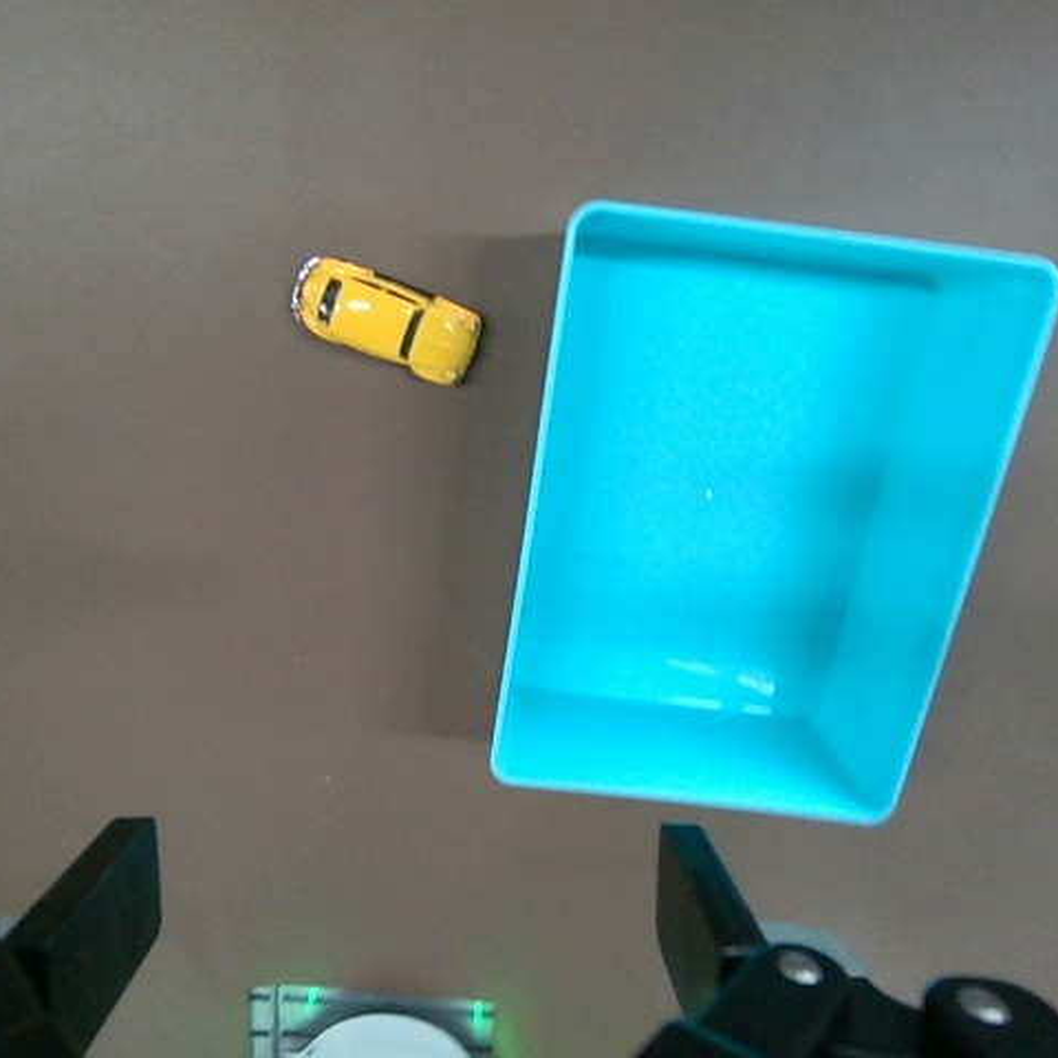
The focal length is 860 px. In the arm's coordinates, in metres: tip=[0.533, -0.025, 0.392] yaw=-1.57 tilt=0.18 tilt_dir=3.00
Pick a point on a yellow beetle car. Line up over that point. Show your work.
Yellow beetle car: pixel (351, 307)
Where the gripper would land: (464, 450)
Gap right in the picture ~ -0.062 m
Gap up in the picture ~ 0.089 m
Picture right, in the arm's axes = (cos(yaw), sin(yaw)) = (cos(-1.57), sin(-1.57)) = (0.001, -1.000)
Picture up, in the arm's axes = (-sin(yaw), cos(yaw)) = (1.000, 0.001)
Move = gap right * picture right + gap up * picture up = -0.062 * (0.001, -1.000) + 0.089 * (1.000, 0.001) = (0.089, 0.062) m
Goal = tip + move = (0.533, -0.025) + (0.089, 0.062) = (0.622, 0.037) m
Length of the move = sqrt(0.089**2 + 0.062**2) = 0.108 m
Lined up before the move (within 0.02 m)? 0.108 >= 0.02, so no
